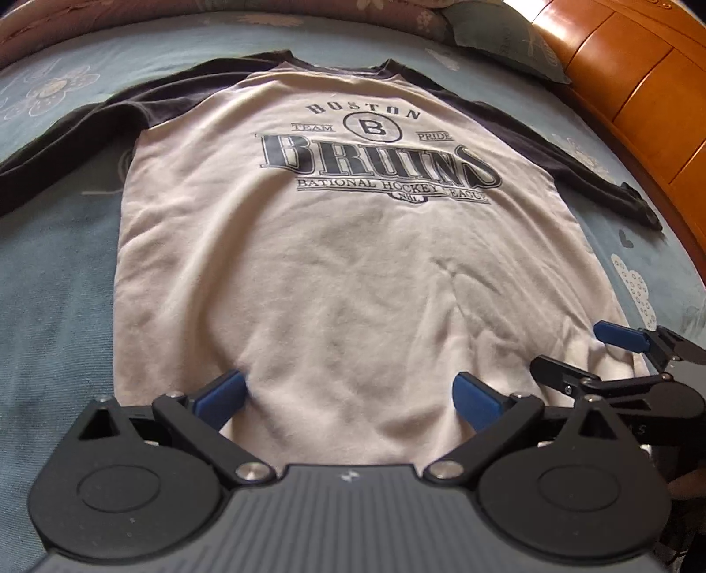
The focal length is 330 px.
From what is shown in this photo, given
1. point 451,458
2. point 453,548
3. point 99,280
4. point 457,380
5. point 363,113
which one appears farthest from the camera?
point 363,113

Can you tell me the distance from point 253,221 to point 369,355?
11.0 centimetres

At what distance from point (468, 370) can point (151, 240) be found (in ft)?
0.642

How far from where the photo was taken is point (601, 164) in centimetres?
52.1

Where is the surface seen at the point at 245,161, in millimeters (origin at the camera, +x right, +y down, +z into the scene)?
(-80, -105, 229)

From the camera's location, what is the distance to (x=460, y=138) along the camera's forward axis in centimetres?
33.2

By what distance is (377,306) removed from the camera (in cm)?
19.1

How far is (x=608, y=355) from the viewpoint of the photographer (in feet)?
0.729

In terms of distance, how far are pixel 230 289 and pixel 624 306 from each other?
1.259 feet

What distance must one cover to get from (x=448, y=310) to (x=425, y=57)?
623mm

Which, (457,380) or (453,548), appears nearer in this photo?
(453,548)

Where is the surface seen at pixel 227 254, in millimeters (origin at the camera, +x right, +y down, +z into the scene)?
(-70, -24, 179)

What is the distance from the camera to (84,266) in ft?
0.509

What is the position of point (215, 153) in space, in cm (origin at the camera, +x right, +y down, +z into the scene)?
(-10.7, -11.5, 22.9)

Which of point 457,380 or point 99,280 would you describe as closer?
point 457,380

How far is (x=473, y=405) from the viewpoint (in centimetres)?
11.8

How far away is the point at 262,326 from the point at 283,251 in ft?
0.172

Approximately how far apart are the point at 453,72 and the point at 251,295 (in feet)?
2.048

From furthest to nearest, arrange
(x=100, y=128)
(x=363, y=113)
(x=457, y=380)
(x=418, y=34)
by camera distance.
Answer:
(x=418, y=34)
(x=363, y=113)
(x=100, y=128)
(x=457, y=380)

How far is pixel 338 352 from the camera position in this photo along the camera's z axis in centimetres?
16.8

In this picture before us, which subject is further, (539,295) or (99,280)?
(539,295)

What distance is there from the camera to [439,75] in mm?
482

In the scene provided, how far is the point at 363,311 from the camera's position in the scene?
0.186m
